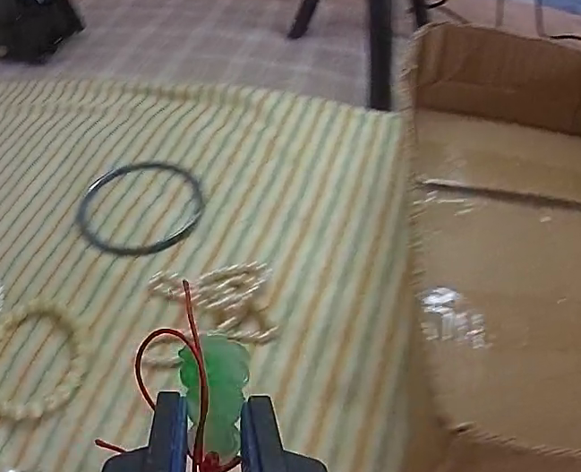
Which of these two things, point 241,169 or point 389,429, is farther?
point 241,169

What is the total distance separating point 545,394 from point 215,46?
1.134 ft

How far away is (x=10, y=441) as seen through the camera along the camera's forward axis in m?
0.198

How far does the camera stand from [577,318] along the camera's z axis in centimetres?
24.1

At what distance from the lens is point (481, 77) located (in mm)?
333

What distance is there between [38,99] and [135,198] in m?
0.145

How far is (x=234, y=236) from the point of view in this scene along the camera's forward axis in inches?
11.02

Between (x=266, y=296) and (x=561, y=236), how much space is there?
16.5 cm

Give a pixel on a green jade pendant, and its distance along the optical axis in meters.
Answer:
[217,376], 0.127 meters

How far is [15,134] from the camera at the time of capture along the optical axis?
1.112 ft

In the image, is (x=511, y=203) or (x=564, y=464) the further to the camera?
(x=511, y=203)

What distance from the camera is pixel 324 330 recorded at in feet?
0.788

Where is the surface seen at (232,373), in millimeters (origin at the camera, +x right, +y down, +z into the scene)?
(-14, 33, 128)

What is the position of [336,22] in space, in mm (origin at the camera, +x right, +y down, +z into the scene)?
(44, -184, 454)

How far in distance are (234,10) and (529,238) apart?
0.334 meters

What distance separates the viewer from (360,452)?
202 mm

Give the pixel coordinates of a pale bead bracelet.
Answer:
(31, 369)

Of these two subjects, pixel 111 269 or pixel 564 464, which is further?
pixel 111 269

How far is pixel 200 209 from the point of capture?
0.959 feet
